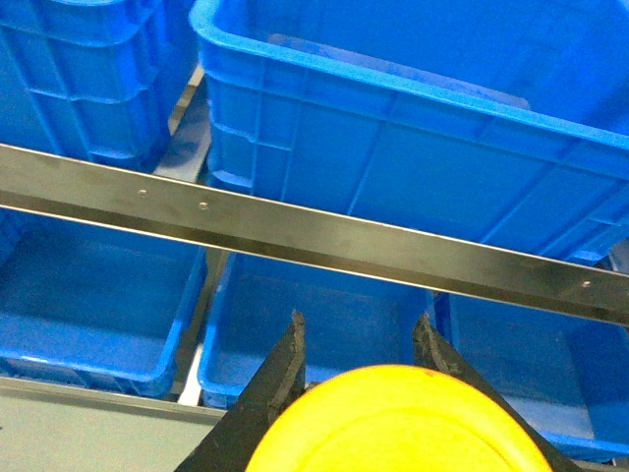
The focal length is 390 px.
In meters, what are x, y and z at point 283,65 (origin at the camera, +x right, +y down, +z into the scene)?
(-0.025, -0.117, 0.257)

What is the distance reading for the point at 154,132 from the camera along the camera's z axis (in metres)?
0.358

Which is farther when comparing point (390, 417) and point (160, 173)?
point (160, 173)

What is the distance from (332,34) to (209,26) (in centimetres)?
34.6

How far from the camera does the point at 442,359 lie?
7.8 cm

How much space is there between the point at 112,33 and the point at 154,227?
0.199 m

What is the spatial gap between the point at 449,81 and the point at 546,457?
604mm

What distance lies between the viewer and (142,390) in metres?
0.680

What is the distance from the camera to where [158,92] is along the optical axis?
13.74 inches

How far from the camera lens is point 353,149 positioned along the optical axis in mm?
309

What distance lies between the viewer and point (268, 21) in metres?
0.506

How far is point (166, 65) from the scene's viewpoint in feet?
1.174

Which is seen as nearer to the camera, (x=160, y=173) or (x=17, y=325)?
(x=160, y=173)

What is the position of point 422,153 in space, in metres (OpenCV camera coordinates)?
(0.078, -0.071, 0.305)

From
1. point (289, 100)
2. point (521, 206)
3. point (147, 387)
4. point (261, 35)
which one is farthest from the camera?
point (147, 387)

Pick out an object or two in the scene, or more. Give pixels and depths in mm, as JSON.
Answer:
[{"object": "yellow button", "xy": [398, 423], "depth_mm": 62}]

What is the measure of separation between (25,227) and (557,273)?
3.253 feet

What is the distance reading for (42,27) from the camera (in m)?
0.257
